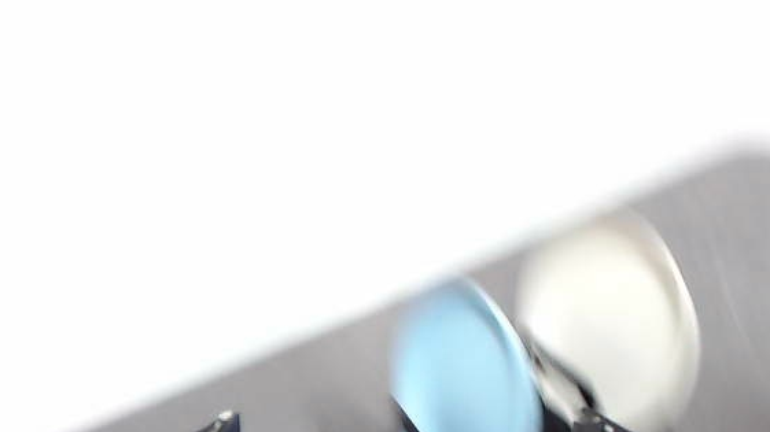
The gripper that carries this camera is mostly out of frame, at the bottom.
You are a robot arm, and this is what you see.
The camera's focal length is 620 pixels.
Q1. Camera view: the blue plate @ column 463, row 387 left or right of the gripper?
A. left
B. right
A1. B

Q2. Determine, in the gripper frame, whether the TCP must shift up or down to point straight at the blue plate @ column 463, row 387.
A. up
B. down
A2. B

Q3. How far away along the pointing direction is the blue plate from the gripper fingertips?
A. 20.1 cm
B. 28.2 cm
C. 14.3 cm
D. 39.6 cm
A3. D

